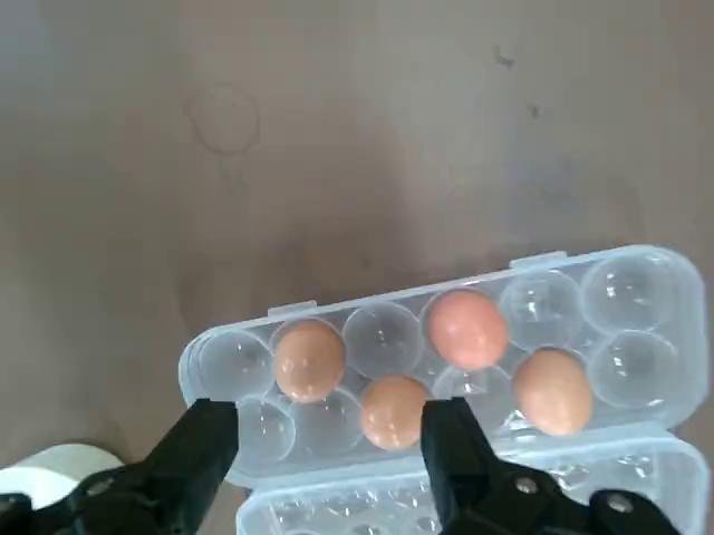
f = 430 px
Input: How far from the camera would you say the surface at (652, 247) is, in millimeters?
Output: 231
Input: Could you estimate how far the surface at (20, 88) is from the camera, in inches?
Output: 10.9
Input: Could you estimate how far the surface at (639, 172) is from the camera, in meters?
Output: 0.256
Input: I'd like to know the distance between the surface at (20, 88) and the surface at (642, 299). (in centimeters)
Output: 40.9
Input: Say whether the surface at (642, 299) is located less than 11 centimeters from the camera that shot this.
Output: No
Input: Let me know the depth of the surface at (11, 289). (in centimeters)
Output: 30.8
